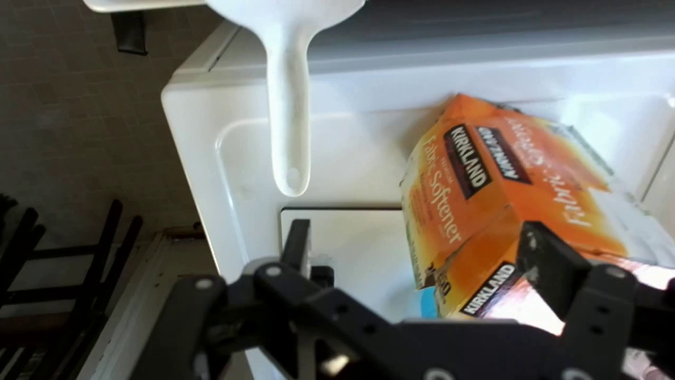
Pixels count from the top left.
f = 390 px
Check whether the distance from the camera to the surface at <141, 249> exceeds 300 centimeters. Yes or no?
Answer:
no
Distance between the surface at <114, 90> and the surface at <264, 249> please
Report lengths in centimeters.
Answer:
113.0 centimeters
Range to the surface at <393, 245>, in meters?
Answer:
0.467 meters
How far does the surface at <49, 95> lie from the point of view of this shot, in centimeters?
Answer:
129.8 centimeters
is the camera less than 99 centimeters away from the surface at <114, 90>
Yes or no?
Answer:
no
